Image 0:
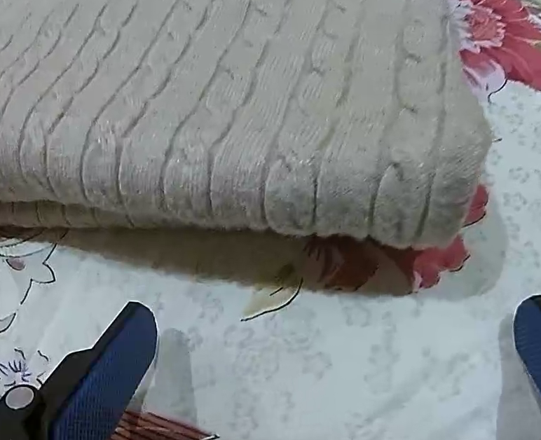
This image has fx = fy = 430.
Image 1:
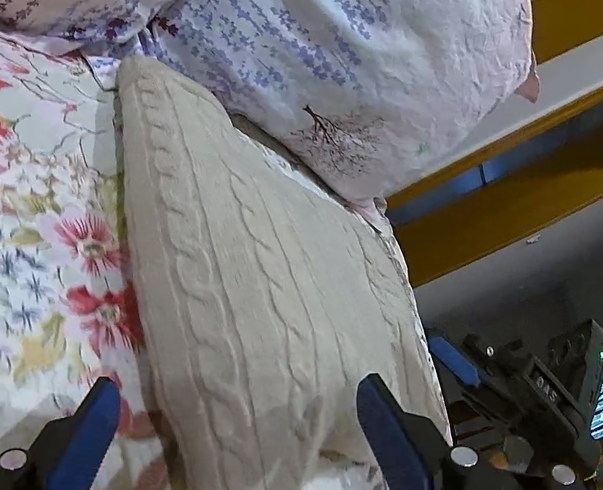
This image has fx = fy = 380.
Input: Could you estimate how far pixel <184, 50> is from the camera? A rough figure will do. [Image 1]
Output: 260 mm, roughly.
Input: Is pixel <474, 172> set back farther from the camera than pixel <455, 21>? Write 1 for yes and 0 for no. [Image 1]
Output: 1
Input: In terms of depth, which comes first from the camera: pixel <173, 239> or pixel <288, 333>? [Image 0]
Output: Pretty sure it's pixel <288, 333>.
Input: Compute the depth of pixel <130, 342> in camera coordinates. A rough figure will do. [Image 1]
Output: Estimated at 149 mm.
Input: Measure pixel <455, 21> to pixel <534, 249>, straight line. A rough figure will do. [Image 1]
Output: Roughly 1858 mm in a straight line.
